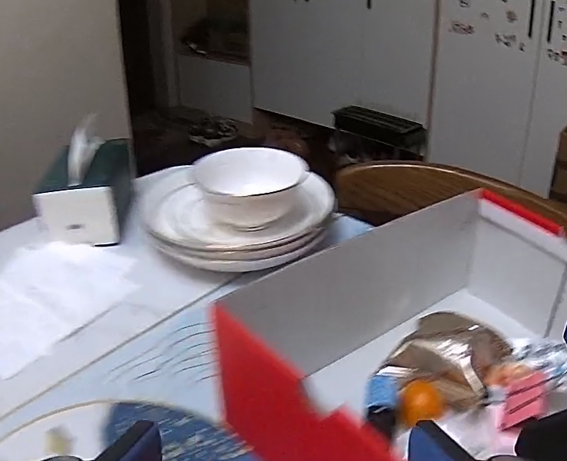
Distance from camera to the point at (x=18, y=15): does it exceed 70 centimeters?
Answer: yes
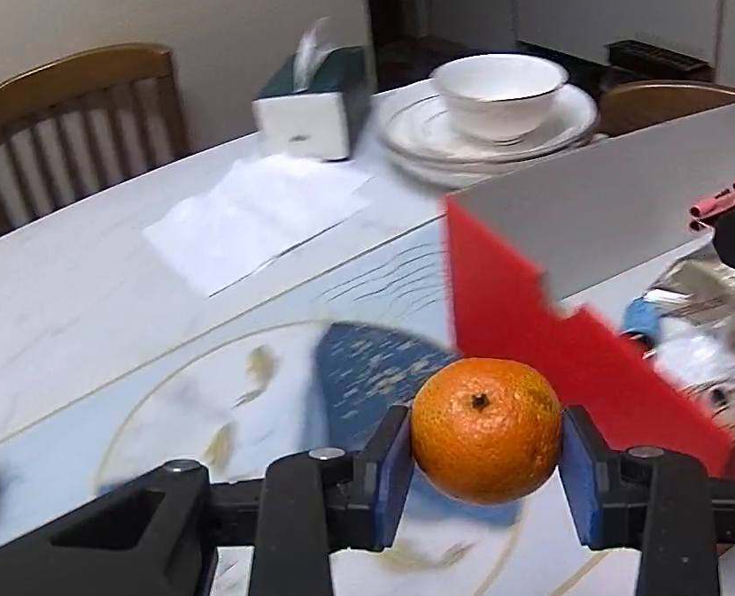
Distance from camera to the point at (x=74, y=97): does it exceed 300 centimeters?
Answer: no
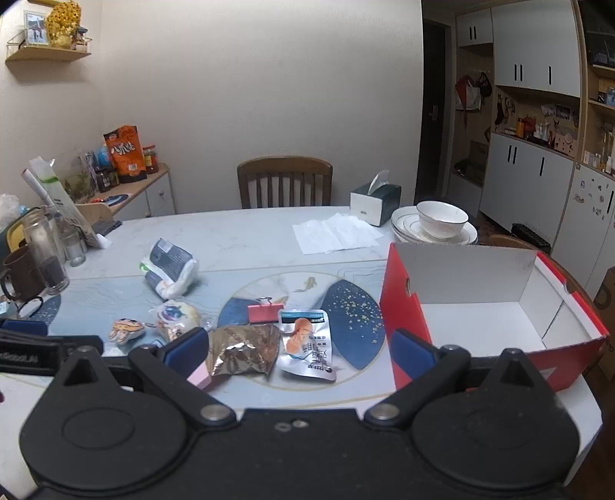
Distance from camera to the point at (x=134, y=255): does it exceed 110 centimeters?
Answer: no
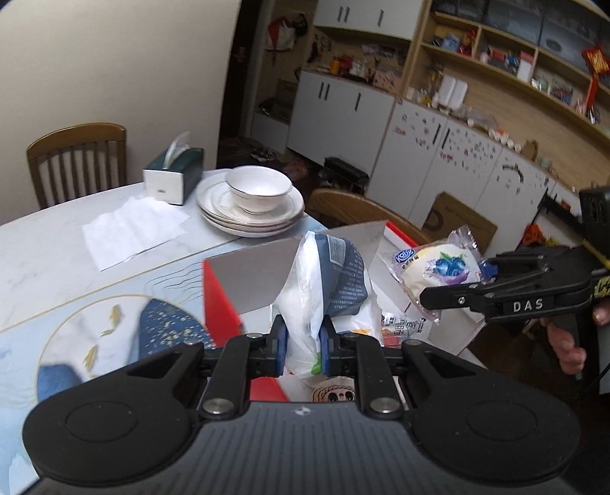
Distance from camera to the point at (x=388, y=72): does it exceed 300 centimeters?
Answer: no
